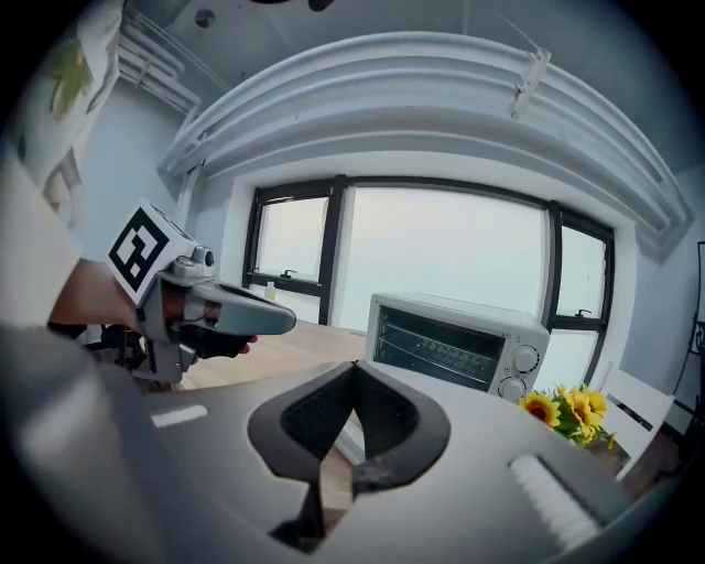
Is the point at (323, 224) more in the foreground than the oven at (452, 340)? (Y/N)
N
Please determine whether the point at (267, 343) is closer to the camera than the point at (398, 172). (Y/N)
Y
How far away from the viewer does the point at (375, 275) sit (mm)?
1213 mm
Tell me the distance between the camera and the point at (300, 145). Answer in mm.
982 mm
